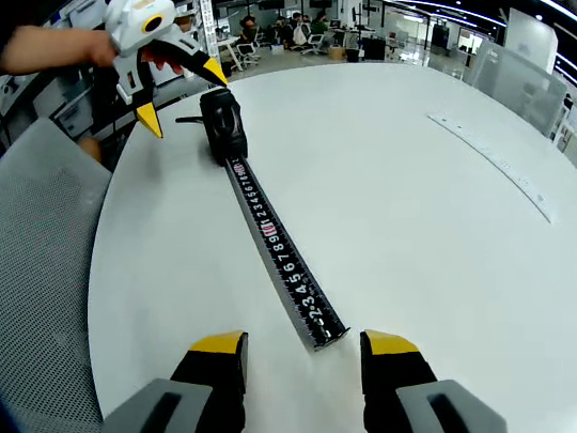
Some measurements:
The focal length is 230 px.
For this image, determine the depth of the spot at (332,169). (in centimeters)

Looks like 24.8 centimeters.

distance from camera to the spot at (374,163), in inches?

Close to 9.8 inches.

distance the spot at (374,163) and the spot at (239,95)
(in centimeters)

It comes to 36.6 centimeters.

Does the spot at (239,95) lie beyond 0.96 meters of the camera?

Nope.

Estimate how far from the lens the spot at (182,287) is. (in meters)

The depth is 0.171 meters.

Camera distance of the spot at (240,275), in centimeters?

17.4 centimeters, roughly.

